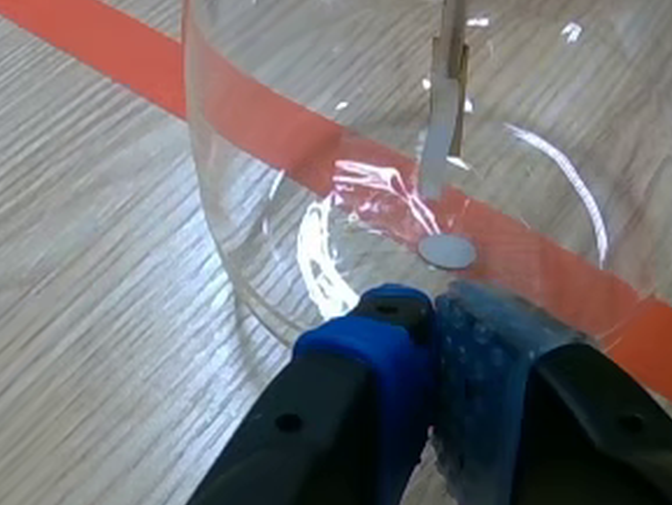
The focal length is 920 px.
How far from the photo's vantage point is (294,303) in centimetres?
18.1

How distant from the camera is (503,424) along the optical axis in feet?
0.346

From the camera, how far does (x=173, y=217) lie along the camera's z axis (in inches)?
8.15

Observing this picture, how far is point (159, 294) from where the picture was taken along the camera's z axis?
19.5 cm

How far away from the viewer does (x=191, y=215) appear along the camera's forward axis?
20.7cm

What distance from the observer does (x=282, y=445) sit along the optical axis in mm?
87

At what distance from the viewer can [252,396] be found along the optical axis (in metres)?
0.179

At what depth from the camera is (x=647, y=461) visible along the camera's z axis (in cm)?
8.2

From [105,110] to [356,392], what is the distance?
15.2 cm

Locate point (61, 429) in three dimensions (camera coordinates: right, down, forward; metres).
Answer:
(-0.053, 0.034, 0.178)

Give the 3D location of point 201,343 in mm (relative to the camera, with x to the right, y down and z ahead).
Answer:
(-27, 19, 188)

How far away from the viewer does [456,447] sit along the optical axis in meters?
0.120

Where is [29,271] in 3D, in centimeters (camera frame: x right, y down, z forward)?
(-6.6, 0.4, 20.0)
